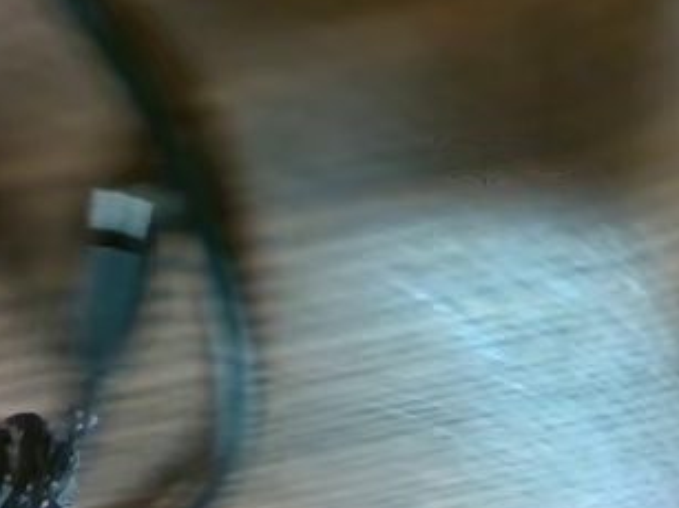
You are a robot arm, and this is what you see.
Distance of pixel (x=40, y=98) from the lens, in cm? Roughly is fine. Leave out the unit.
10
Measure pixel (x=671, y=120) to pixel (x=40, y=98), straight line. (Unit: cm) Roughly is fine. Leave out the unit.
8
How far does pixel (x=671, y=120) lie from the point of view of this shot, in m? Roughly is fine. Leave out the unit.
0.09
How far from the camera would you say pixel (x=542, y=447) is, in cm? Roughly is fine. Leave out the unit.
12
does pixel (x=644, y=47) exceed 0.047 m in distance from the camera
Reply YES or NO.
YES
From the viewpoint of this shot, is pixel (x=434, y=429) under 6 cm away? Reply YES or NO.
NO
